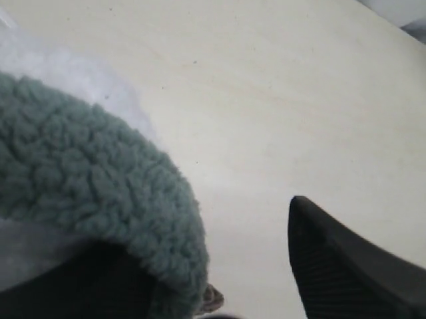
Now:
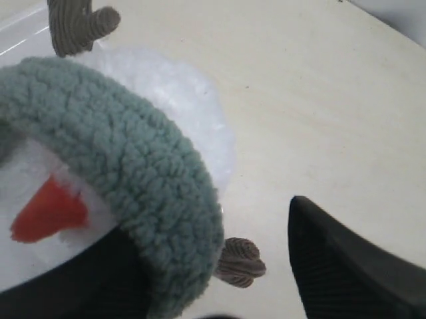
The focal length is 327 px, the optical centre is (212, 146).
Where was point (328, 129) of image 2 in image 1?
[284, 103]
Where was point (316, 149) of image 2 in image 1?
[273, 125]
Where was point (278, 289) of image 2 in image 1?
[243, 279]
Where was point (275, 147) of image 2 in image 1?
[230, 128]
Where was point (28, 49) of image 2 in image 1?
out of view
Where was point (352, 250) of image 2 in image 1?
on the gripper
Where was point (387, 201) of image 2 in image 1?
[344, 173]
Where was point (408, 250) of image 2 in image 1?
[366, 220]
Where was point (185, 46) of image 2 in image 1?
[116, 13]
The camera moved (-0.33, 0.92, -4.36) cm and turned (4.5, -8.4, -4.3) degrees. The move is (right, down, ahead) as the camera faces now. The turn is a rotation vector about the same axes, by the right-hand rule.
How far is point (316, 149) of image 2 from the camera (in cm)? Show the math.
Same point in image 1: (273, 125)
Lens distortion: small
Without the rotation = (273, 125) rotated by (-4.5, 8.4, 4.3) degrees = (325, 157)
Disparity in x = 325 − 316 = 9 px, too small to triangulate
Estimated depth ≈ 40.1 cm
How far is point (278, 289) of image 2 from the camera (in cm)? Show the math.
Same point in image 1: (243, 279)
Lens distortion: small
Without the rotation = (243, 279) rotated by (-4.5, 8.4, 4.3) degrees = (283, 318)
Disparity in y = 318 − 289 = 29 px
Pixels from centre = 318 − 146 = 172 px
Depth = (focal length × move down − pixels from centre × move ahead) ÷ disparity = (327 × 0.92 − 172 × (-4.36)) ÷ 29 = (300.84 − (-749.92)) ÷ 29 = 1050.76 ÷ 29 = 36.2 cm
